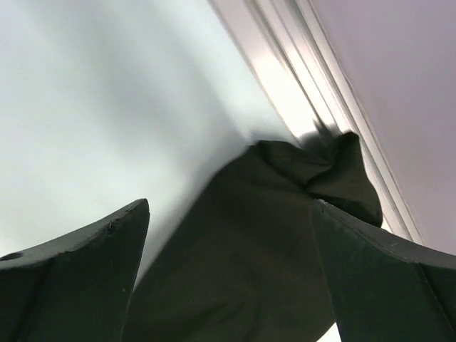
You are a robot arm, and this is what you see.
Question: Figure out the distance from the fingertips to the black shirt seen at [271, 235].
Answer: 11.0 cm from the fingertips.

